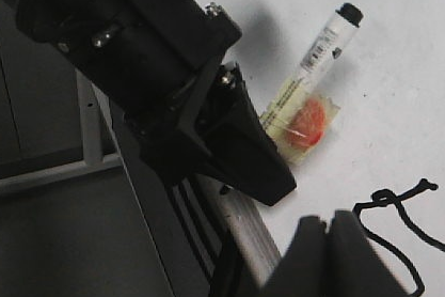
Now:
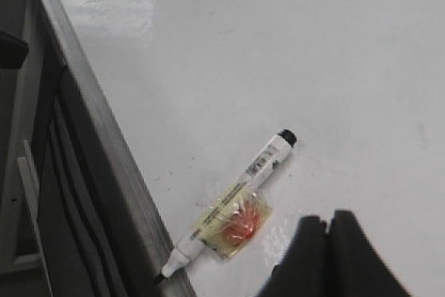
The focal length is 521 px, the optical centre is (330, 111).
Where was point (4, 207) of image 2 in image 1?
[83, 112]
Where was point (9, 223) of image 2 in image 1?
[90, 126]
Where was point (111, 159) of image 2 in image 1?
hidden
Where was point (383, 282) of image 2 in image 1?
on the gripper
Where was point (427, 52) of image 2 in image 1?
out of view
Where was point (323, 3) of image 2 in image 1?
out of view
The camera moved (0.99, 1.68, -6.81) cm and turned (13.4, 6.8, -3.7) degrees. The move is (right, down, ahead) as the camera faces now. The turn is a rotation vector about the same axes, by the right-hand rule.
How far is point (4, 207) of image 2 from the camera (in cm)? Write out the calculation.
Match in image 1: (83, 112)
Lens distortion: small
Without the rotation = (83, 112) rotated by (-13.4, -6.8, 3.7) degrees = (-9, 221)
Parallax in y = 221 - 207 = 14 px
Pixels from centre = 221 - 111 = 110 px
Depth = (focal length * move down - pixels from centre * move ahead) / parallax = (521 * 1.68 - 110 * (-6.81)) / 14 = (875.28 - (-749.1)) / 14 = 1624.38 / 14 = 116.0 cm
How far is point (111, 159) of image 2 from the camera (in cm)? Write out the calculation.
Match in image 1: hidden, so can't triangulate
Depth by eye ≈ 43.1 cm
